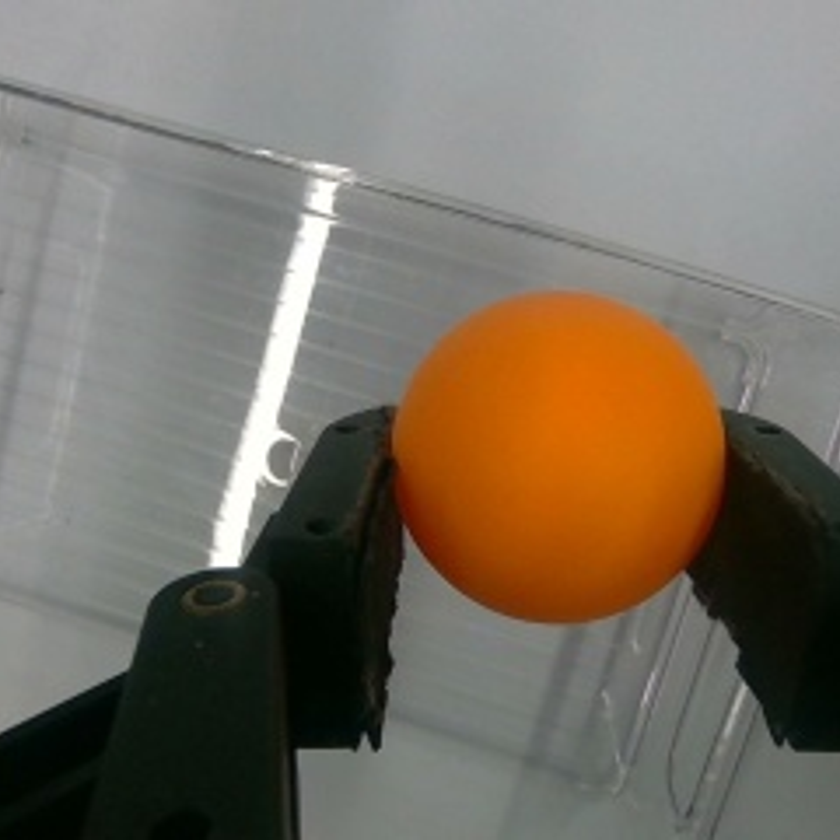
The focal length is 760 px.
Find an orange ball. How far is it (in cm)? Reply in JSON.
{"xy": [558, 414], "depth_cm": 7.3}
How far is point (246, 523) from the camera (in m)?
0.249
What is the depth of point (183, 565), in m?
0.254
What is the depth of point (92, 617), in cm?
26.1
